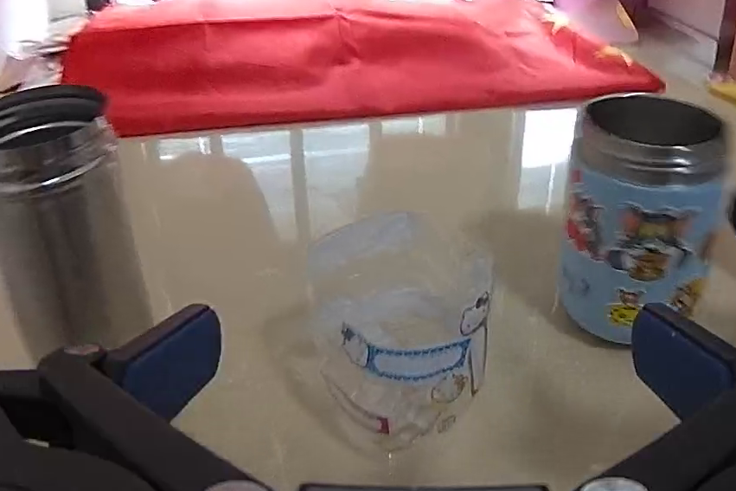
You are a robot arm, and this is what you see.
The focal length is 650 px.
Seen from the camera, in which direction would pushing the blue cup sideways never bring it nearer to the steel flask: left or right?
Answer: Right
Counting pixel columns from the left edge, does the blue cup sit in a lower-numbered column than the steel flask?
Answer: No
